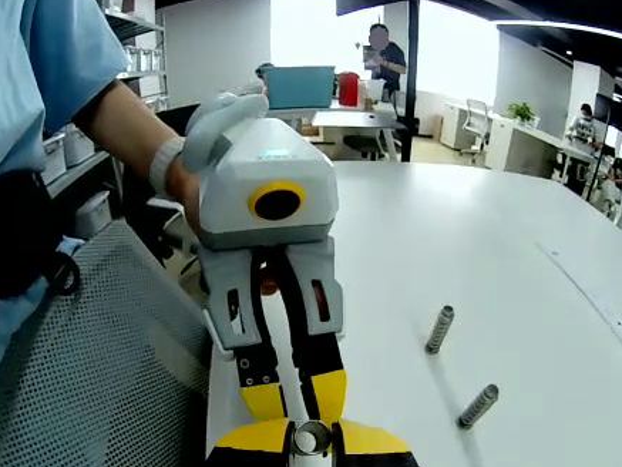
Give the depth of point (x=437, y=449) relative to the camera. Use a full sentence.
By my estimate, point (x=437, y=449) is 0.187 m from the camera.

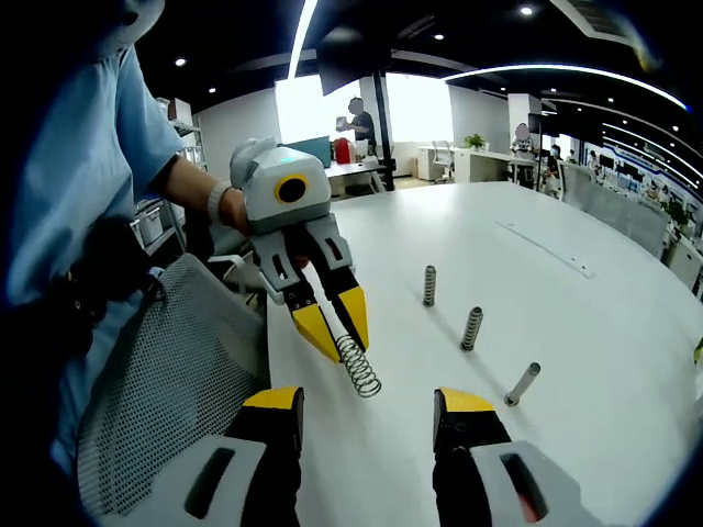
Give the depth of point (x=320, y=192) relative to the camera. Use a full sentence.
By my estimate, point (x=320, y=192) is 0.187 m from the camera.

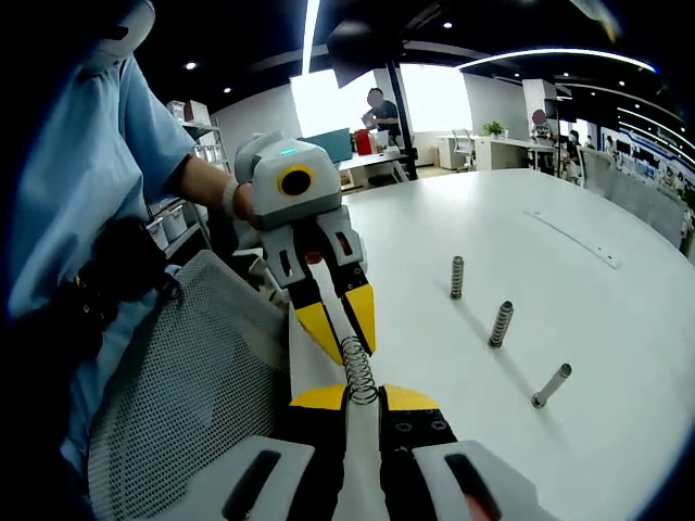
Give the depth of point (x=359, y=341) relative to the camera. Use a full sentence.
By my estimate, point (x=359, y=341) is 0.158 m from the camera.

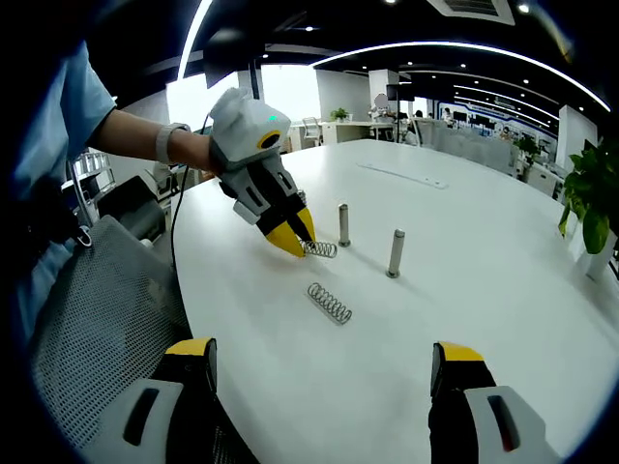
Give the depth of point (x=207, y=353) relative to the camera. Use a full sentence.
By my estimate, point (x=207, y=353) is 0.072 m from the camera.

